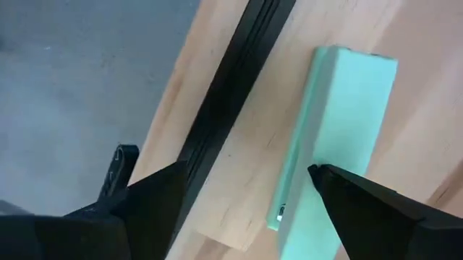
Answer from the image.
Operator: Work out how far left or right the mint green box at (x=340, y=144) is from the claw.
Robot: Close to 36 millimetres right.
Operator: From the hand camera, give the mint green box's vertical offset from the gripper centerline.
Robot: Looks like 16 millimetres up.
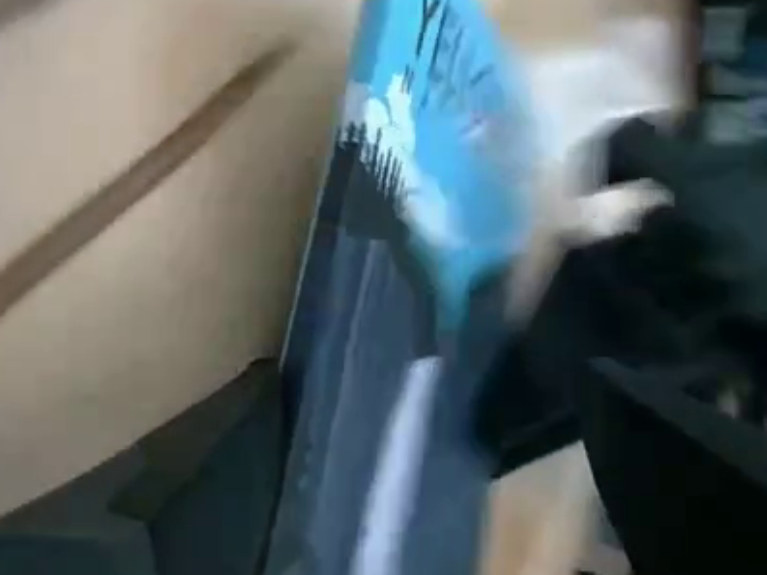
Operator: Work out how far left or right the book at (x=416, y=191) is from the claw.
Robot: Close to 3 millimetres left.
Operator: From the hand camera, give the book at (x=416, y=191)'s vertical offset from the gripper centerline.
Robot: Looks like 31 millimetres up.
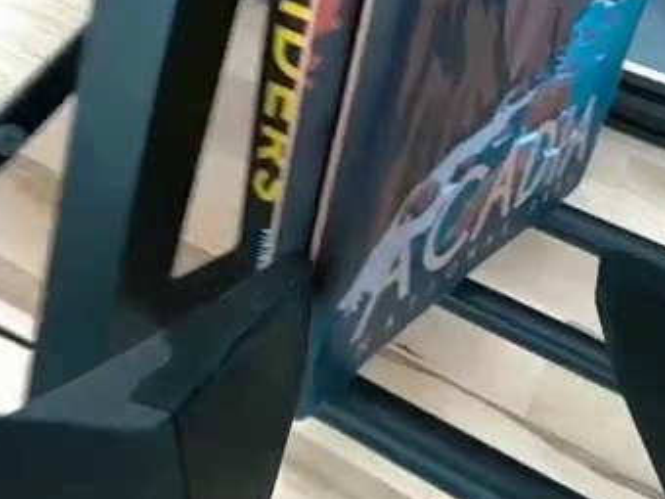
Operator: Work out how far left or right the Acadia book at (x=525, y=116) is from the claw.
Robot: Close to 20 millimetres right.
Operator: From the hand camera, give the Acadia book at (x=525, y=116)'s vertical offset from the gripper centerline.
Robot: Looks like 12 millimetres up.
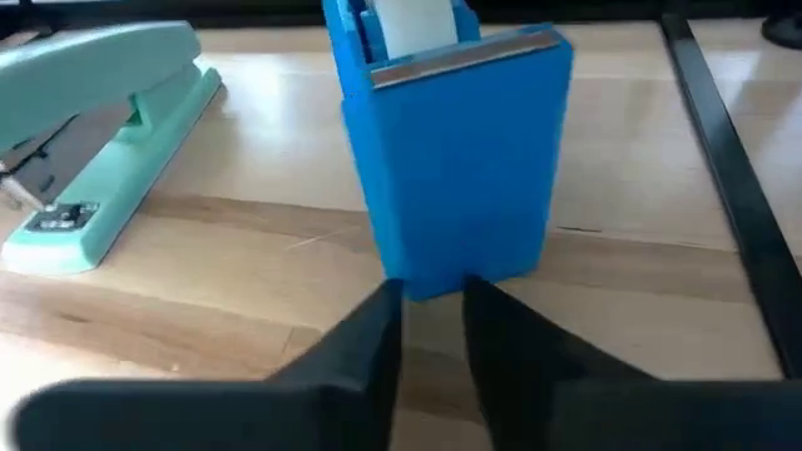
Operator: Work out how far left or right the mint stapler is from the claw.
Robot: Close to 120 millimetres left.
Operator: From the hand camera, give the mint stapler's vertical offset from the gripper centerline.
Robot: Looks like 34 millimetres up.
